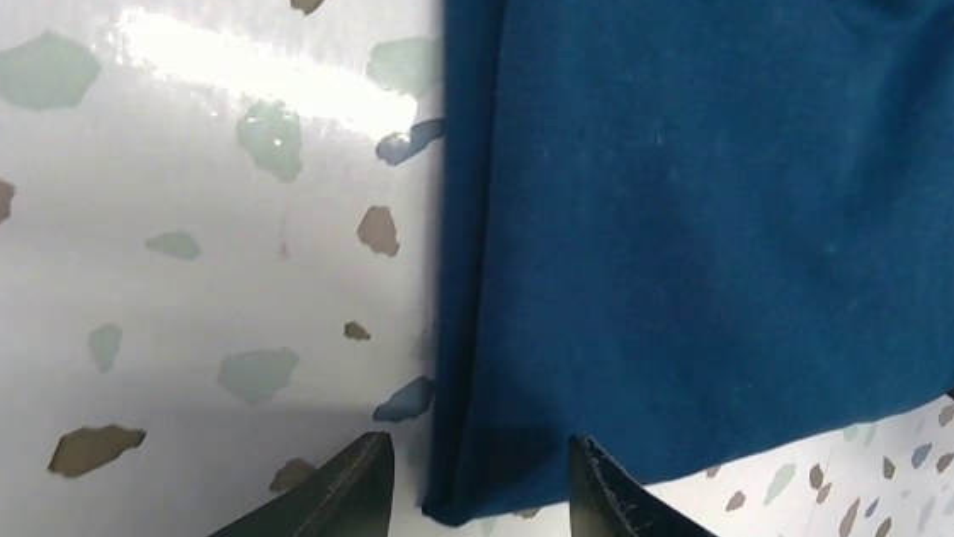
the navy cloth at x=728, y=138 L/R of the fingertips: right
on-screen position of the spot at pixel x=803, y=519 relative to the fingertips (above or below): below
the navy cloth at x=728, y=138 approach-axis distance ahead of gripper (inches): 2.5
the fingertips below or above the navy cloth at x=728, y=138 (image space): below
